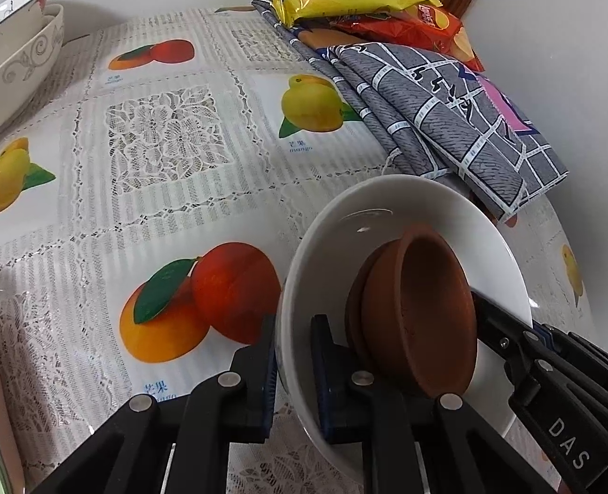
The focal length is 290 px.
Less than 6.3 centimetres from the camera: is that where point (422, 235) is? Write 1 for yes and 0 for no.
0
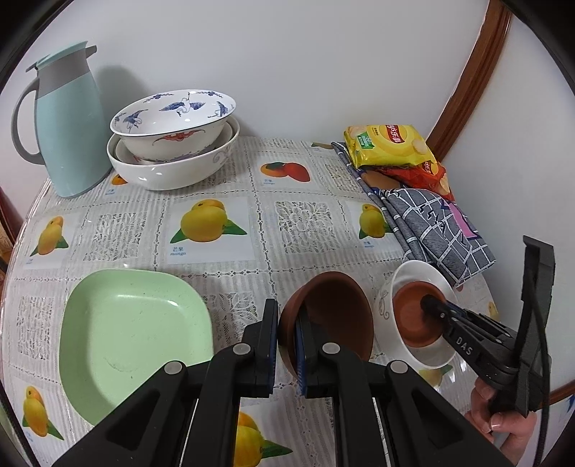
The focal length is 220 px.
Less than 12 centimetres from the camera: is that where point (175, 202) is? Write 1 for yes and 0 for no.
0
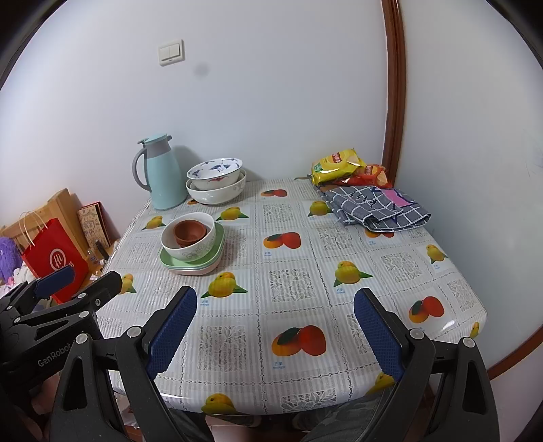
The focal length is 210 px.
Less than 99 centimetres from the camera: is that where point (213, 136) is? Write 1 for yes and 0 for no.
1
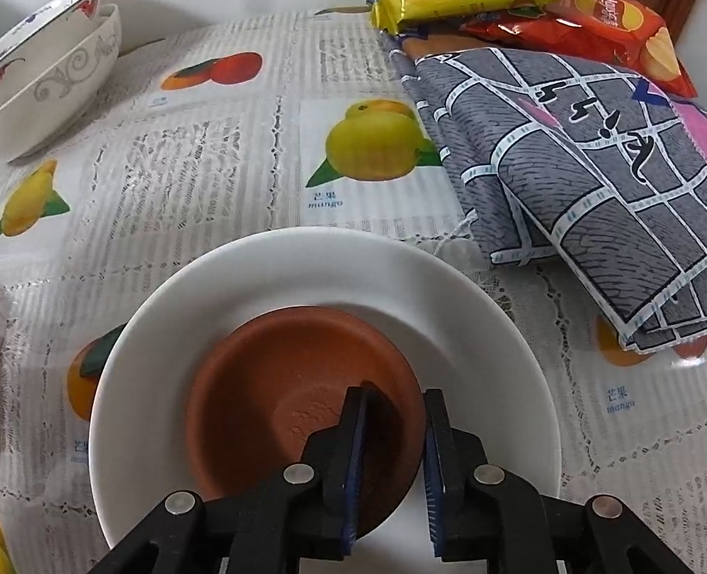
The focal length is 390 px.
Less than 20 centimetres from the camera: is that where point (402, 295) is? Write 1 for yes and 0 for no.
1
